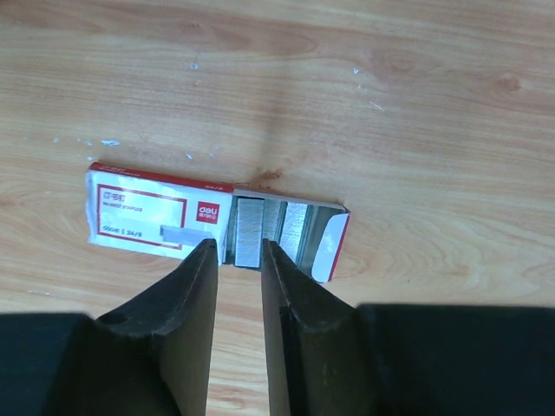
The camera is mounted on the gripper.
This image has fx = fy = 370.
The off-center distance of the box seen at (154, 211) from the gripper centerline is 3.4 centimetres left.
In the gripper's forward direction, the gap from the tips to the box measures 2.8 centimetres.
